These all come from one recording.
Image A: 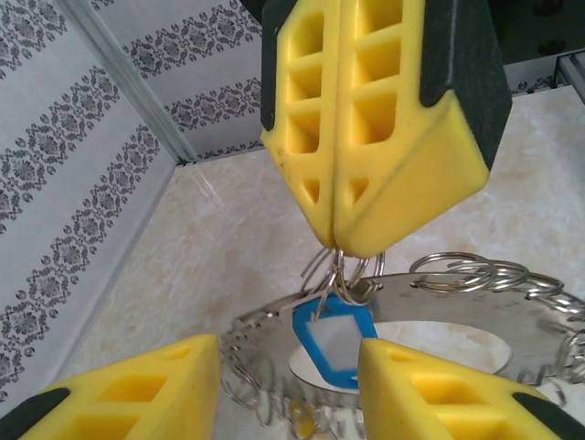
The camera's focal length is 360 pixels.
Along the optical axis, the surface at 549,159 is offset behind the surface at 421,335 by 8 centimetres.
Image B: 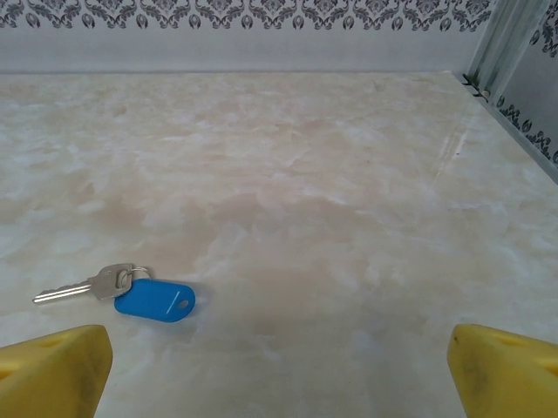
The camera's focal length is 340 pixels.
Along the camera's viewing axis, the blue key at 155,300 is 18 centimetres out.
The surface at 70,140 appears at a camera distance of 29 centimetres.
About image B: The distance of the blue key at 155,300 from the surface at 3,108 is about 29 centimetres.
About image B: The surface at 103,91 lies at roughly 36 centimetres from the camera.
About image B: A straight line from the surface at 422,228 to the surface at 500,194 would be 8 centimetres long.
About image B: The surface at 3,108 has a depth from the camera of 33 centimetres.
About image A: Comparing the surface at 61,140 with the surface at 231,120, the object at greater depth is the surface at 231,120.
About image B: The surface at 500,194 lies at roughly 26 centimetres from the camera.
